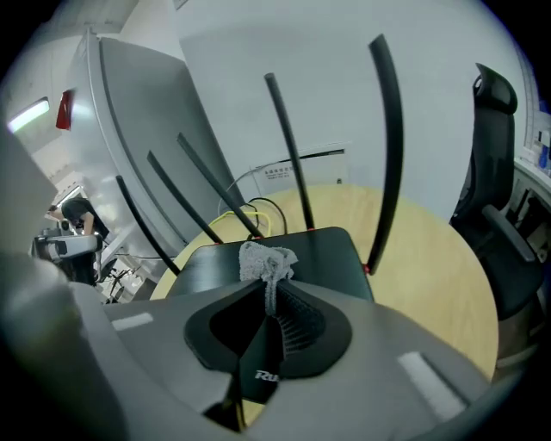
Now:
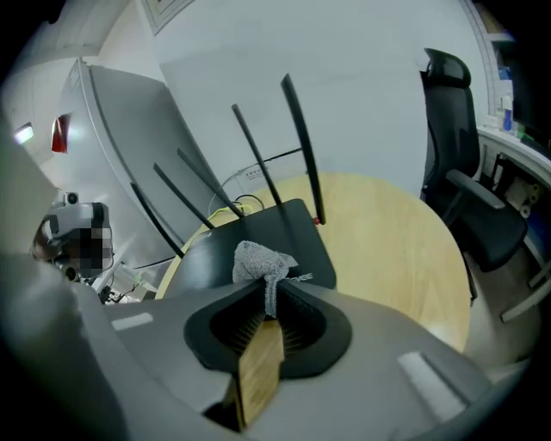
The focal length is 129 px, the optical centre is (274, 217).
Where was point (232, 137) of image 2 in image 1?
[253, 127]
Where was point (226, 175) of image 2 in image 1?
[242, 170]
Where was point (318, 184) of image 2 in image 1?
[389, 224]
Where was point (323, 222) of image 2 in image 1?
[373, 271]
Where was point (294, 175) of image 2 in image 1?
[322, 181]
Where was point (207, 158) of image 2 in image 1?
[222, 148]
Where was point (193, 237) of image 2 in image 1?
[195, 240]
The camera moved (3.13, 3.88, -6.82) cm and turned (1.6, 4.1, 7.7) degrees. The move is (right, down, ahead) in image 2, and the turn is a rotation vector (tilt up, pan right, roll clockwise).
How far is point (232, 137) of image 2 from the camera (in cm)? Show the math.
Match in image 1: (253, 127)
Lens distortion: too large to triangulate
Estimated depth ~ 42.0 cm
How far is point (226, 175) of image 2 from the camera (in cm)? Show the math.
Match in image 1: (242, 170)
Lens distortion: small
With the camera's turn undone = (242, 170) rotated by (-1.6, -4.1, -7.7) degrees = (226, 178)
Shift in y = 178 - 175 = 3 px, too small to triangulate
Estimated depth ~ 52.2 cm
